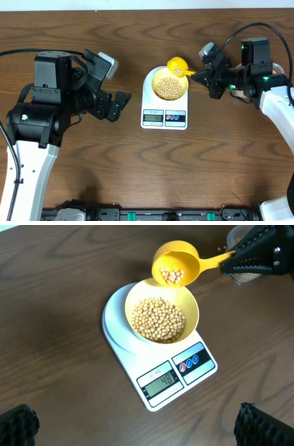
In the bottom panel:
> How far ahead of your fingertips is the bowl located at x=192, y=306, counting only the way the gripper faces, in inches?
10.8 inches along the approach axis.
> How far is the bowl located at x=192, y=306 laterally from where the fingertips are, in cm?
It's 9.0 centimetres to the right.
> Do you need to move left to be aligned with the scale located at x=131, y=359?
yes
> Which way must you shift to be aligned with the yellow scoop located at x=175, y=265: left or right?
Pretty sure it's right.
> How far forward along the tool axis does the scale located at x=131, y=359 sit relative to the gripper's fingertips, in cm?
Still 24.7 centimetres.
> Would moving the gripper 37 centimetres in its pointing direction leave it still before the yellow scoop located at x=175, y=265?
no
